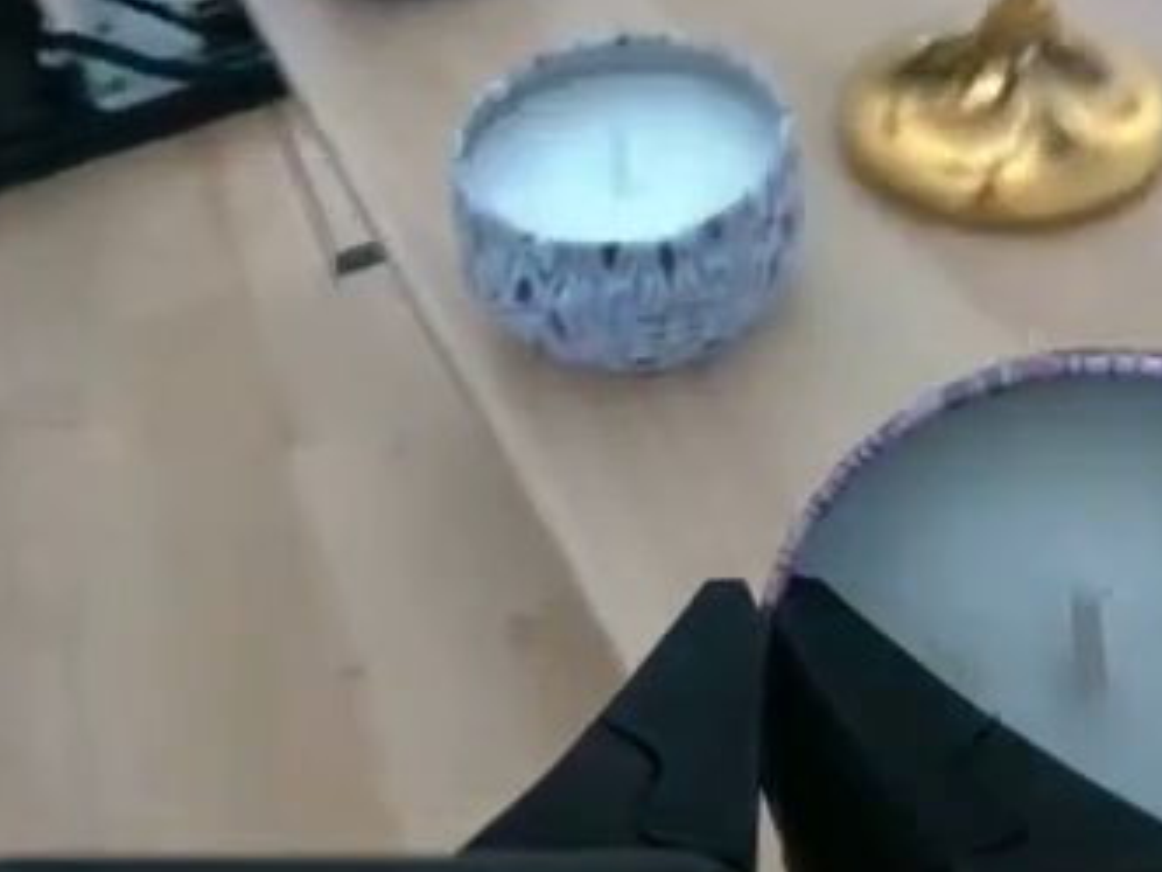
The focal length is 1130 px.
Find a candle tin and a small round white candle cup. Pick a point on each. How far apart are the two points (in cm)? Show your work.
Candle tin: pixel (617, 302), depth ≈ 18.3 cm
Small round white candle cup: pixel (624, 166), depth ≈ 19.1 cm
Gap across the image ≈ 2.4 cm
Depth gap = 19.1 − 18.3 = 0.8 cm
Total distance = √(gap across the image² + depth gap²) = √(2.4² + 0.8²) = 2.5 cm
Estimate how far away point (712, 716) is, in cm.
7.5
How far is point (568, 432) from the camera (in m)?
0.20
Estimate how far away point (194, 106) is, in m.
0.51
